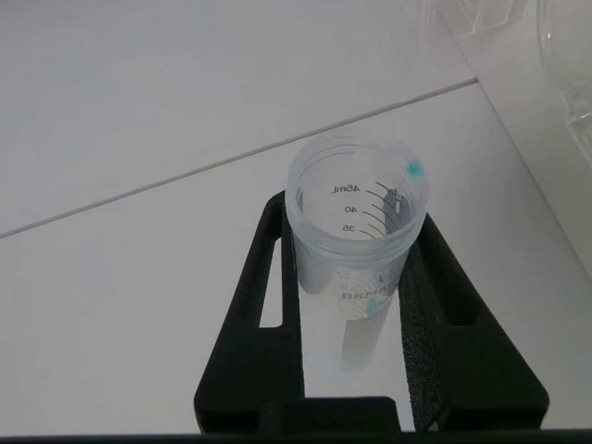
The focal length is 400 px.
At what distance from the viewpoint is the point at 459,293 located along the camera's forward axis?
0.087 m

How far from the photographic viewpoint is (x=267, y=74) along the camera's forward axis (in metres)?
0.442

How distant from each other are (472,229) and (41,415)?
0.429 metres

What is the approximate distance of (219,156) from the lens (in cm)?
42.3

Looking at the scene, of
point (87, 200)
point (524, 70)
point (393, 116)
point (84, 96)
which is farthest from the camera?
point (84, 96)

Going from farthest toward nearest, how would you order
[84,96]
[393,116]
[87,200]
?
[84,96], [87,200], [393,116]

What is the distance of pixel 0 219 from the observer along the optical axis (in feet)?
1.493

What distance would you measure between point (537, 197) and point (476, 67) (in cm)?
14.3

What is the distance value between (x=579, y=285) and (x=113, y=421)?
41.6 centimetres

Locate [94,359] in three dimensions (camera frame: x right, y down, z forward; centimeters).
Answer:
(-19.1, 13.0, 38.3)

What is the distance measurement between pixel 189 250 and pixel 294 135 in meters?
0.157

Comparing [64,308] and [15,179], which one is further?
[15,179]

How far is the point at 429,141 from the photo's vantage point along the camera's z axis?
37.5 centimetres

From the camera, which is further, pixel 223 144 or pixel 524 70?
pixel 223 144

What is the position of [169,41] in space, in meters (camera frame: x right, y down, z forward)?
(-0.153, -0.221, 0.488)

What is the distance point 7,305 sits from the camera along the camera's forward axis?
421 mm

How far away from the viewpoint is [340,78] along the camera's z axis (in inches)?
16.57

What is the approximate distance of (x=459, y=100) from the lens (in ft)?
1.263

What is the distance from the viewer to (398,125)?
388 millimetres

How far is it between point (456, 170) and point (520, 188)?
57 millimetres

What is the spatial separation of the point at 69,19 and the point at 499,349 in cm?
65.1

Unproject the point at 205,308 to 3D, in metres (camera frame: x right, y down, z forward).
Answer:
(-0.083, 0.080, 0.374)

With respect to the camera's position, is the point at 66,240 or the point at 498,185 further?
the point at 66,240
